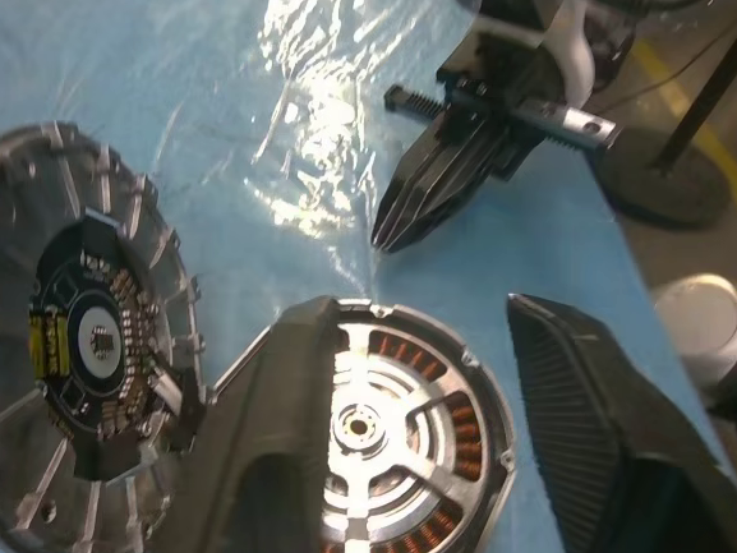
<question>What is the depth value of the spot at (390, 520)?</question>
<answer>5.3 in</answer>
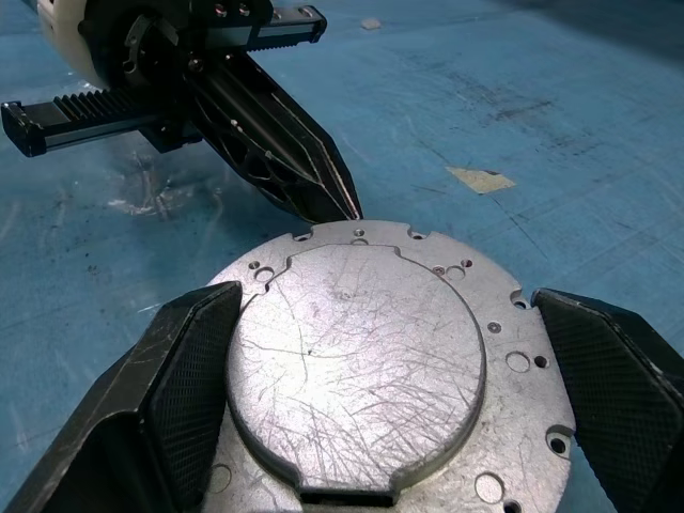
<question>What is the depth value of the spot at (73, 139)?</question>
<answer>4.8 in</answer>
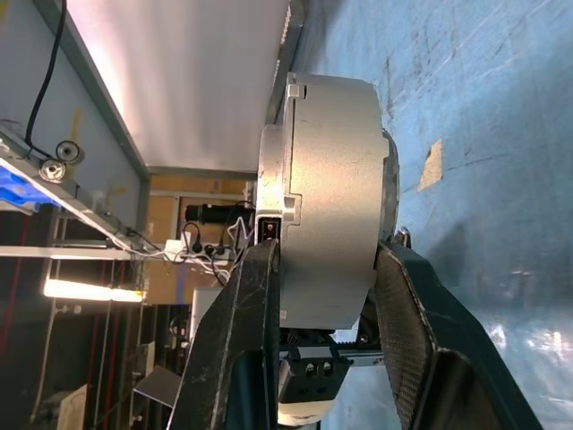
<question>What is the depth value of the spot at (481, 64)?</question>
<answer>6.7 in</answer>
